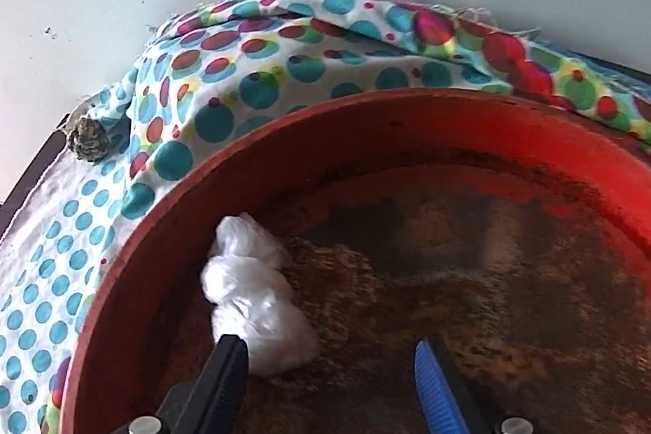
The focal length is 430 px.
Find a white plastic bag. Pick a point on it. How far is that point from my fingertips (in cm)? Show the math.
Where the fingertips would meet: pixel (329, 341), depth ≈ 13.1 cm
White plastic bag: pixel (241, 281), depth ≈ 16.3 cm
Forward = object depth − fingertip depth = 16.3 − 13.1 = 3.2 cm
Right of the fingertips ≈ -3.4 cm
Down from the fingertips ≈ -1.5 cm
Distance = √(forward² + right² + down²) = √(3.2² + (-3.4)² + (-1.5)²) = 4.9 cm
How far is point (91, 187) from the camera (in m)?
0.453
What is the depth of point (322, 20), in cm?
28.8
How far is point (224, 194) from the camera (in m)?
0.205
